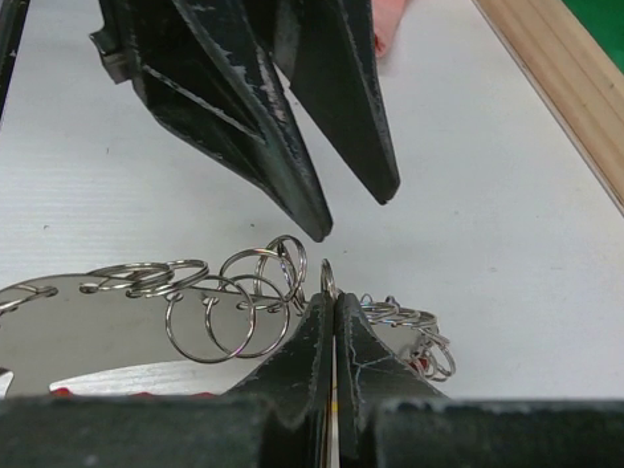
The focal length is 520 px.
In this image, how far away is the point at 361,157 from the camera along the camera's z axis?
0.181m

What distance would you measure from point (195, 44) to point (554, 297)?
246mm

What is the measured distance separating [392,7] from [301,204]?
0.295 meters

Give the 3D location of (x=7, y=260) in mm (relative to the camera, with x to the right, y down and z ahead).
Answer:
(-150, 13, 262)

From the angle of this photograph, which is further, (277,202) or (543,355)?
(543,355)

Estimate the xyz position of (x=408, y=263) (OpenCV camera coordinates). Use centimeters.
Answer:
(5.6, 1.7, 29.5)

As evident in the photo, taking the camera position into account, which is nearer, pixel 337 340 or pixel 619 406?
pixel 619 406

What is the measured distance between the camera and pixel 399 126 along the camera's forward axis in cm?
35.2

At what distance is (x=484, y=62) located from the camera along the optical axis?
40.5cm

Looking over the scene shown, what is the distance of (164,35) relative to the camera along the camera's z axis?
6.22 inches

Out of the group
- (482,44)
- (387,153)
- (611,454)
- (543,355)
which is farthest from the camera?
(482,44)

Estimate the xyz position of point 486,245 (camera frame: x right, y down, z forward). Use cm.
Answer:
(10.7, 0.7, 31.0)

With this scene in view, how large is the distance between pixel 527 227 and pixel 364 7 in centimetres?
21.6

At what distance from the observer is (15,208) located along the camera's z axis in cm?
27.8

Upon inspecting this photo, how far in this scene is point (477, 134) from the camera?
360 millimetres

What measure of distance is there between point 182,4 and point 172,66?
0.038 meters

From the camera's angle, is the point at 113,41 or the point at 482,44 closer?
the point at 113,41

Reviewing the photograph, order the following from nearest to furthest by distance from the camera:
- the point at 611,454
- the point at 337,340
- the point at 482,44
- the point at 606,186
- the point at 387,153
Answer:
the point at 611,454
the point at 337,340
the point at 387,153
the point at 606,186
the point at 482,44

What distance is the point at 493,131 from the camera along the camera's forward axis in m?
0.364

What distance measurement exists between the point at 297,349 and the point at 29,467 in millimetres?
70

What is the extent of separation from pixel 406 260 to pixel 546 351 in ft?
0.305

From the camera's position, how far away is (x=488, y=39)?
421 mm

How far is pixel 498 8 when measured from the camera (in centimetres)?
41.9
